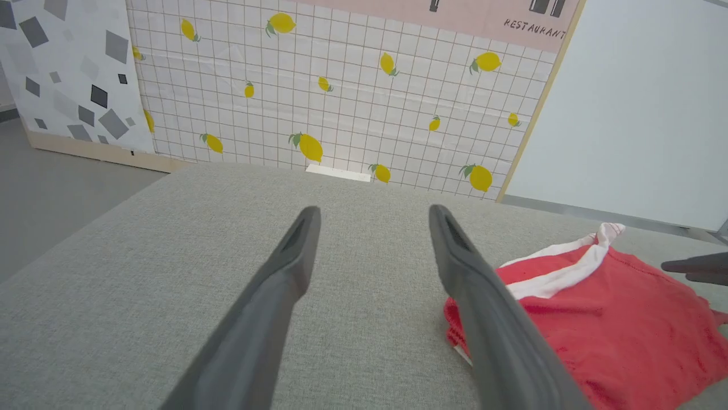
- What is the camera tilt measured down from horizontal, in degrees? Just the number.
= 32
